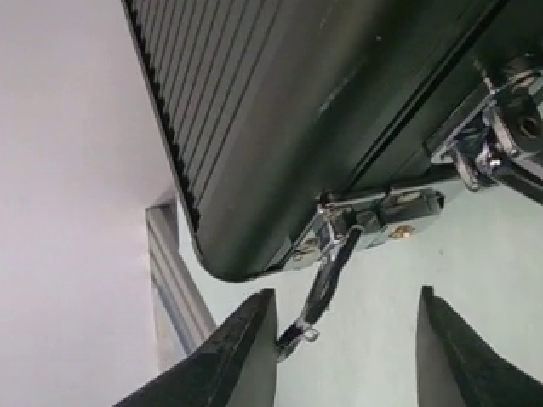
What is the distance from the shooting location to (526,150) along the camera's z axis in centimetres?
12.6

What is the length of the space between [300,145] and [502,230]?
71 millimetres

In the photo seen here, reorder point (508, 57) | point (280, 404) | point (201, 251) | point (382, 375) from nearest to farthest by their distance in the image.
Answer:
point (508, 57) → point (201, 251) → point (382, 375) → point (280, 404)

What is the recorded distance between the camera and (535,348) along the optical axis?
17.8 cm

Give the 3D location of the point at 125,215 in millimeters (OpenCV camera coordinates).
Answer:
(-118, 10, 618)

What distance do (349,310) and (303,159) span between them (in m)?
0.151

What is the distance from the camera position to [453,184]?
0.578 ft

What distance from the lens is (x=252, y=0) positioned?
0.134 m

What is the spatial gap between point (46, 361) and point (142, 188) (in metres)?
0.194

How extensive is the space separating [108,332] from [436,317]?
600 millimetres

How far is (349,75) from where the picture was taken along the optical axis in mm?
116

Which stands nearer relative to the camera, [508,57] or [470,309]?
[508,57]

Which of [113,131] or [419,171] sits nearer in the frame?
[419,171]

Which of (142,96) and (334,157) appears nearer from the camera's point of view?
(334,157)

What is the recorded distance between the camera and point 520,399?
0.088 metres

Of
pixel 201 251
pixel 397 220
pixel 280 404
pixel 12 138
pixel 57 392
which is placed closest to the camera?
pixel 397 220

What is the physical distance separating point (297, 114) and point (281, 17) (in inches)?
0.68

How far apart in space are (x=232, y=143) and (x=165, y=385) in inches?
2.89

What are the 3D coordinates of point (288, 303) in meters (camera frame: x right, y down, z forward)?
(0.009, 0.047, 0.342)

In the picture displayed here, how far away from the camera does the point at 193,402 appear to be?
0.295 feet

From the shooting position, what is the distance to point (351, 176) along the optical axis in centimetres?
15.0

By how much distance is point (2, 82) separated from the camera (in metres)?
0.516

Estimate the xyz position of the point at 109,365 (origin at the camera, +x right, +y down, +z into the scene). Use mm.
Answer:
(-151, 154, 712)
